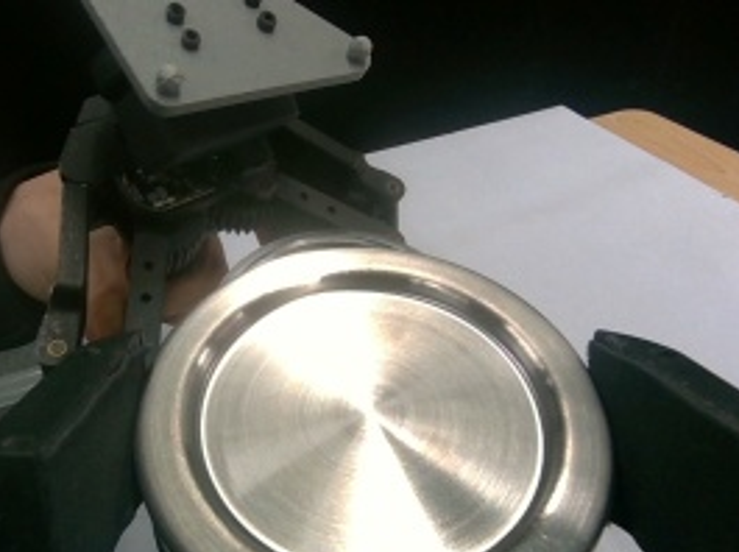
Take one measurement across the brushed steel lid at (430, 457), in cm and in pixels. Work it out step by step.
Physical size ~ 6.1 cm
Edge pixels: (140, 457), (609, 457)
Apparent size = 609 - 140 = 469 px
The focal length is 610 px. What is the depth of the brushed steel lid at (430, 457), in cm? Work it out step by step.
Distance from the camera = focal length * physical size / apparent size = 610 * 6.1 / 469 = 7.9 cm
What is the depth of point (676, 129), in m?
0.55
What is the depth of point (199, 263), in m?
0.20
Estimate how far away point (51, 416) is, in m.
0.07
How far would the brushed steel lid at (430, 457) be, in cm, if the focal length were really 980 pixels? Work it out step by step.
Distance from the camera = focal length * physical size / apparent size = 980 * 6.1 / 469 = 12.7 cm
